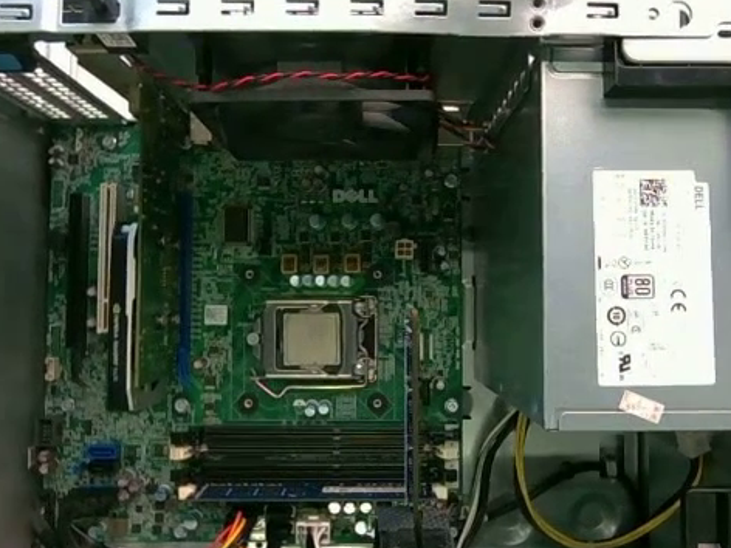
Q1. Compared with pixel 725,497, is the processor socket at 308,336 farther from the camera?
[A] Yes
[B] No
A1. A

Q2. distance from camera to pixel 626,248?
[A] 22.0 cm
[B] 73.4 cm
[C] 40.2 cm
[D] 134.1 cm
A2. A

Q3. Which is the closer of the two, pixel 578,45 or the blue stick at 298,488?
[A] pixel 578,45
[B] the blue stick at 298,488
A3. A

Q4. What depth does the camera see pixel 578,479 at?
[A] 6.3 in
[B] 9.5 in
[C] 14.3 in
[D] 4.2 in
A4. C

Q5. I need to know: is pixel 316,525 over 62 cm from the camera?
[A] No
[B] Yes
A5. A

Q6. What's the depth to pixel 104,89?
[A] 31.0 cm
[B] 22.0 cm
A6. A

